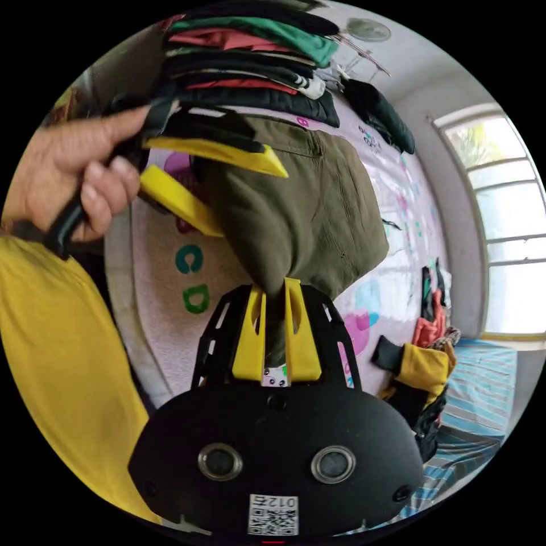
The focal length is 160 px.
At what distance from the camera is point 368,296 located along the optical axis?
483mm

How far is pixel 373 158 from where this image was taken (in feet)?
1.850

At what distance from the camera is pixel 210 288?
296 mm

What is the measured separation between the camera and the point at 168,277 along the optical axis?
26.5cm

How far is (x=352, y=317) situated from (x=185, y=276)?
469 millimetres

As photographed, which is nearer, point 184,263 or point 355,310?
point 184,263

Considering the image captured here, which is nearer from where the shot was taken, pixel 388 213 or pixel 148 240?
pixel 148 240

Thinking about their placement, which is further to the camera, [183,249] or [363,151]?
[363,151]

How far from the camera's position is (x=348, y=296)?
44.3 cm

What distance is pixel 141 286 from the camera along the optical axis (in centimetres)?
24.3

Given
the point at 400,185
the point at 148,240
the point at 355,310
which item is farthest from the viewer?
the point at 400,185

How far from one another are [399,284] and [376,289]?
20.8cm

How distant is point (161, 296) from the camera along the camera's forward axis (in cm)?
25.9

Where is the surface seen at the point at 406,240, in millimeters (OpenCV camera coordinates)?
(681, -190, 632)

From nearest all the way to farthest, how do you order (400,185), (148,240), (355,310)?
1. (148,240)
2. (355,310)
3. (400,185)

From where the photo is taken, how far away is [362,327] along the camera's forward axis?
1.547 feet

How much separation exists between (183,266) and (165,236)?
0.071 meters

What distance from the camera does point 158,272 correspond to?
0.845 ft

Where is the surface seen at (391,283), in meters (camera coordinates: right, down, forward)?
(0.482, 0.025, 0.547)

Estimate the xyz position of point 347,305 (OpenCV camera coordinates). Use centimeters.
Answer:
(21.9, 8.3, 44.2)

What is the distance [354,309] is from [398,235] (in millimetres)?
465

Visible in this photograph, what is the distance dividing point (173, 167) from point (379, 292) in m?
0.721

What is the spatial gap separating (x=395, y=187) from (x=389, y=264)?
47.7 cm
